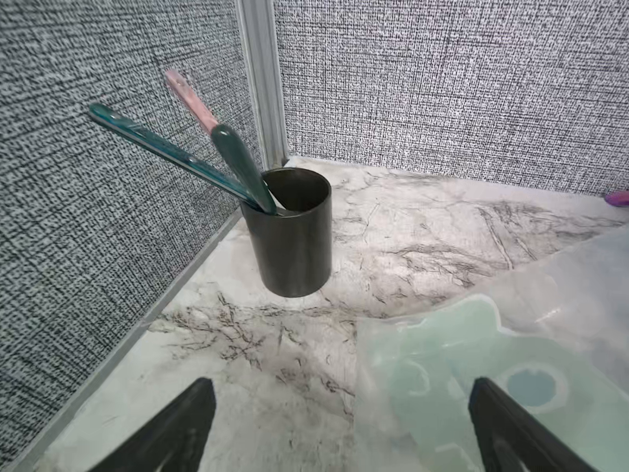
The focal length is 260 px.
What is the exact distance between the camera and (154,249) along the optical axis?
336 millimetres

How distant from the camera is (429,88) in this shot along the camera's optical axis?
428mm

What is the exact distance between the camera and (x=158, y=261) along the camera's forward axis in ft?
1.128

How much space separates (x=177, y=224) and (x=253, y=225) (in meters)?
0.185

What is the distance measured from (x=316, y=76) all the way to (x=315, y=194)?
294 mm

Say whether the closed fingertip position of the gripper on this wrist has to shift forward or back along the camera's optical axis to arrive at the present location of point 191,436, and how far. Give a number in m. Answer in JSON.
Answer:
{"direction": "back", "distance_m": 0.030}

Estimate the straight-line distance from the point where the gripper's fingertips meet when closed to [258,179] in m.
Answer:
0.132

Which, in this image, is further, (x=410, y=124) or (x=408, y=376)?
(x=410, y=124)

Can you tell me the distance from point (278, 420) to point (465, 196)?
0.385m

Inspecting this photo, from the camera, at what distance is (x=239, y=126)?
0.454 meters

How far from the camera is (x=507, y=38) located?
364 millimetres

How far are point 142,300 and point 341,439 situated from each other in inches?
10.75

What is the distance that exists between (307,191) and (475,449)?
9.44 inches

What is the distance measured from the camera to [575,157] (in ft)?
1.321

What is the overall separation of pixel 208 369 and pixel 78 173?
0.199 metres

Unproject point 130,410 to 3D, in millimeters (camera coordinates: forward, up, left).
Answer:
(207, -121, 136)

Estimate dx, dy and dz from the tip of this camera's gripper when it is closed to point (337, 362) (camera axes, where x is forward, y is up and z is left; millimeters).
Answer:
(128, -48, -12)

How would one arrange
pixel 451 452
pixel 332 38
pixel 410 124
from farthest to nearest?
pixel 410 124, pixel 332 38, pixel 451 452

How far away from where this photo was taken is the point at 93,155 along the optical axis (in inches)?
10.37

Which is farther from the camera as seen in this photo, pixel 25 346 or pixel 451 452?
pixel 25 346

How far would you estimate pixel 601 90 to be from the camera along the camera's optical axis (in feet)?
1.161

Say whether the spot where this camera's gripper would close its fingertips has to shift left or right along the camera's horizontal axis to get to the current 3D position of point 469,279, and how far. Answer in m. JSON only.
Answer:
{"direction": "right", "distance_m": 0.163}

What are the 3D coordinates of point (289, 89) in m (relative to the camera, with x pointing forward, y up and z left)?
(0.488, 0.248, 0.043)

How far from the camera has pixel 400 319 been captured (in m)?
0.247

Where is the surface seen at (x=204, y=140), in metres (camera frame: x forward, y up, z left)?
(0.385, 0.124, 0.151)

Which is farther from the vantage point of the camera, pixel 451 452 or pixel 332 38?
pixel 332 38

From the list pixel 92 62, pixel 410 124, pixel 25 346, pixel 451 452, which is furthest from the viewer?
pixel 410 124
